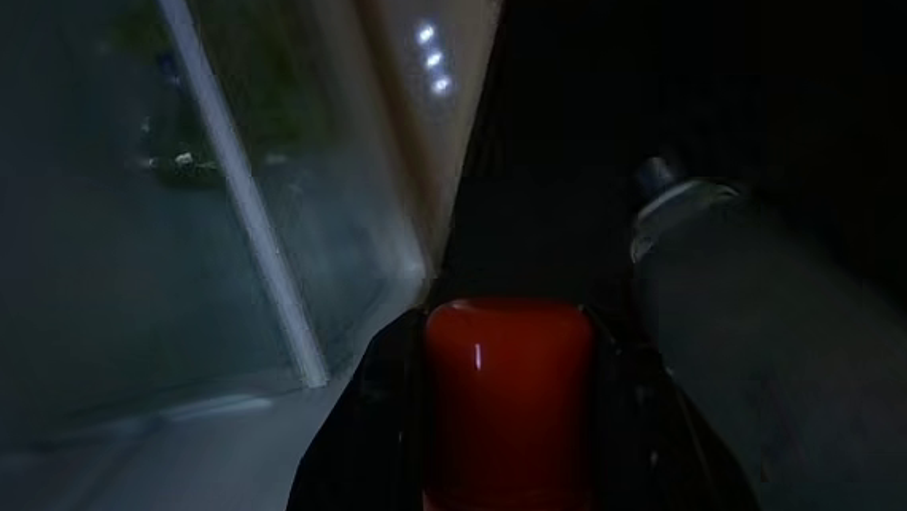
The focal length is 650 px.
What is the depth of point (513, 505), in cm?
8.4
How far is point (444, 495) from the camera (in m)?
0.09
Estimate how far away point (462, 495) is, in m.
0.09
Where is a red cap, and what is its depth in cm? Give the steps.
Position in the image: (509, 360)
Opposite edges: (436, 403), (584, 410)
Apparent size = sqrt((584 - 436)^2 + (410 - 403)^2) = 148 px
Physical size ≈ 2.0 cm
Depth = focal length * physical size / apparent size = 650 * 2.0 / 148 = 8.8 cm
